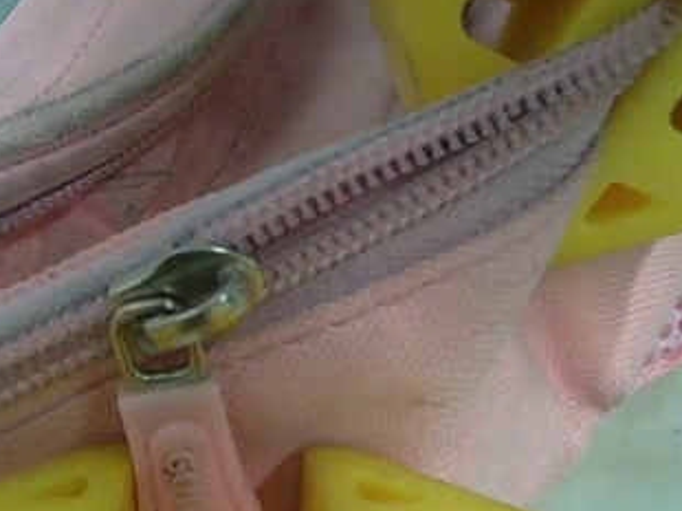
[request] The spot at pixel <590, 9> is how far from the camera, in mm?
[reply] About 83 millimetres
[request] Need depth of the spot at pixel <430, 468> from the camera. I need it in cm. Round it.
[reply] About 10 centimetres
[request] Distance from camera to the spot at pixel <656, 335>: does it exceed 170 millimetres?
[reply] No
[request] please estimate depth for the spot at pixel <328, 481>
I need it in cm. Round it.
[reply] About 8 centimetres
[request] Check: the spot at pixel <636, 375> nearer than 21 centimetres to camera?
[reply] Yes
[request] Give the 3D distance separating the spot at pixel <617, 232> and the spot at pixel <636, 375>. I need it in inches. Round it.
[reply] About 1 inch
